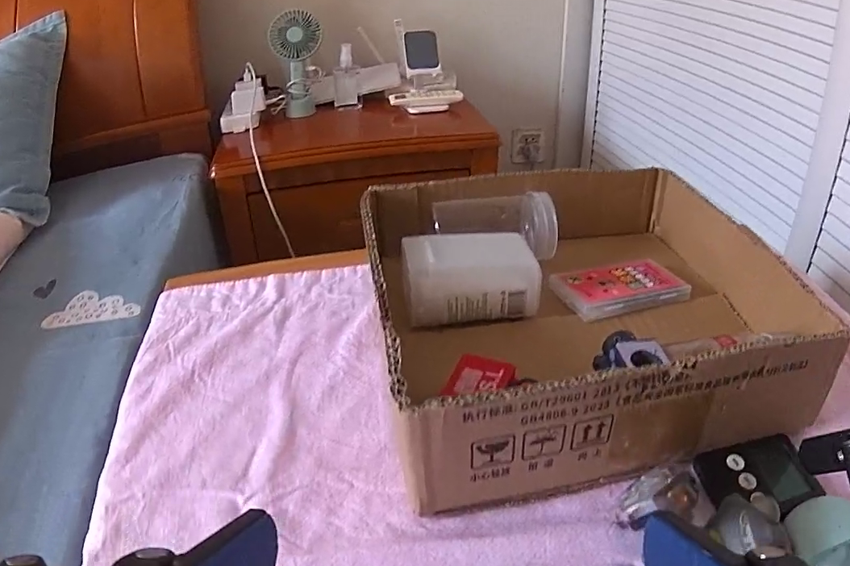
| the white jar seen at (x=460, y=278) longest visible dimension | 3.4 inches |
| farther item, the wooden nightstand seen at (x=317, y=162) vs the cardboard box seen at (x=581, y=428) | The wooden nightstand |
